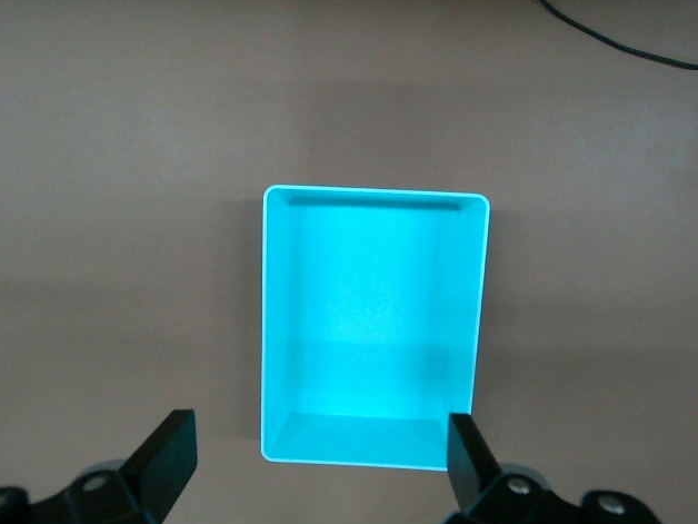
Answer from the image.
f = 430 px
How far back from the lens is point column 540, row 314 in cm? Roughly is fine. Point column 540, row 314 sits about 55 cm away.
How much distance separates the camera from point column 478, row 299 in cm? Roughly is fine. Depth: 46 cm.
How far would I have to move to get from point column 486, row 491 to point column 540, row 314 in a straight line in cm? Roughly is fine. Estimated: 49 cm.
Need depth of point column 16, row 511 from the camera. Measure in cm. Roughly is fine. I'd estimate 10 cm.
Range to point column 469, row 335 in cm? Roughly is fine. Estimated at 48 cm.
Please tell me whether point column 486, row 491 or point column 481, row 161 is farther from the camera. Point column 481, row 161, I'd say.
